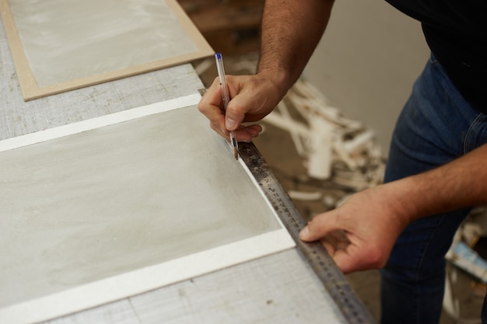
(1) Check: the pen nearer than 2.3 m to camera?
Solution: Yes.
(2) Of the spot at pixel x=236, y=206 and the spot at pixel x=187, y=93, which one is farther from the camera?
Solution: The spot at pixel x=187, y=93.
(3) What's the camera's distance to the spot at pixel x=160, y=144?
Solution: ~1.015 m.
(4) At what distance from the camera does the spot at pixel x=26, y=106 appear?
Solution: ~1.111 m.
